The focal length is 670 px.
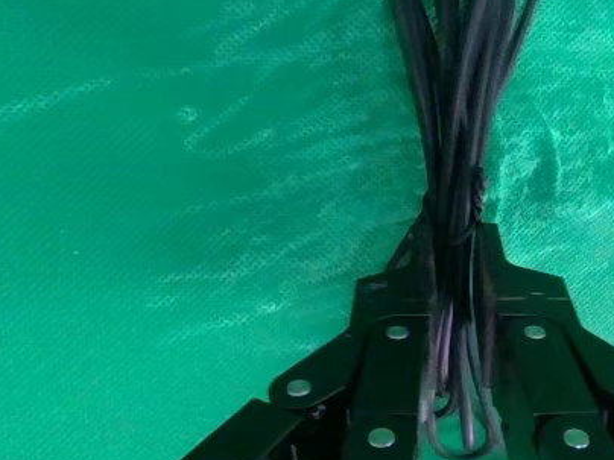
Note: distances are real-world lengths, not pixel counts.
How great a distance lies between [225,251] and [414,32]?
0.228 feet

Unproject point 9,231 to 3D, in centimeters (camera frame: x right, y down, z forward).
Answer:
(-6.6, 0.0, 16.2)

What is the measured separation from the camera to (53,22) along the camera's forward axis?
150 mm

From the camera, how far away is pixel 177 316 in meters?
0.170

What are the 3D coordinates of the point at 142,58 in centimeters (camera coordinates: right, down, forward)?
(-3.5, -3.8, 15.4)

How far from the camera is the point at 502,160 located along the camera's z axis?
0.548 ft

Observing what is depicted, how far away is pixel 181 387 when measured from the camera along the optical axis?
175mm

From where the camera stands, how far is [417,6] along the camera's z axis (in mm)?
153

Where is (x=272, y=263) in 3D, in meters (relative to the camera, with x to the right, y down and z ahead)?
(-0.008, 0.008, 0.170)

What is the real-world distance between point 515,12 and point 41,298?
0.131 m

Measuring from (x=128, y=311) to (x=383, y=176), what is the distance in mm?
71

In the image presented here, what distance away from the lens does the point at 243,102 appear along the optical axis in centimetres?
15.9

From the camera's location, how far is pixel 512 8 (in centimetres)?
15.3

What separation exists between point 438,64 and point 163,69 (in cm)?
6.3

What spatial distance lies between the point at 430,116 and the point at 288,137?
0.035 metres

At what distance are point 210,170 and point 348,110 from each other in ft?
0.118

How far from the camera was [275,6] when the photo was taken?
15.5 centimetres

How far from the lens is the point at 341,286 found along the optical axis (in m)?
0.173
